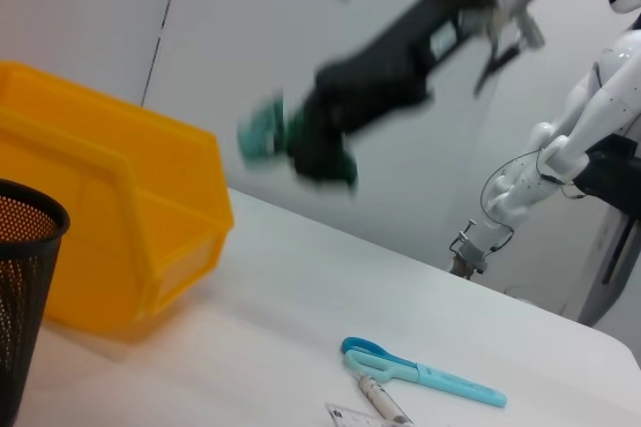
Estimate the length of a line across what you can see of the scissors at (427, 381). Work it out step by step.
Physical size ~ 10.1 cm
Endpoints: (341, 348), (477, 401)
Size in pixels = sqrt((477 - 341)**2 + (401 - 348)**2) = 146 px
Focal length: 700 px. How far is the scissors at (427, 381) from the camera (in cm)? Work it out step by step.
Distance from the camera = focal length * physical size / size in pixels = 700 * 10.1 / 146 = 48.4 cm
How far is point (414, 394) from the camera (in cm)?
48.4
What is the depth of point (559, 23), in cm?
231.8
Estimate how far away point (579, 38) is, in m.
2.31
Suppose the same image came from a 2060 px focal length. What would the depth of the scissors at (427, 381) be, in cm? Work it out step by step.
Distance from the camera = focal length * physical size / size in pixels = 2060 * 10.1 / 146 = 142.5 cm
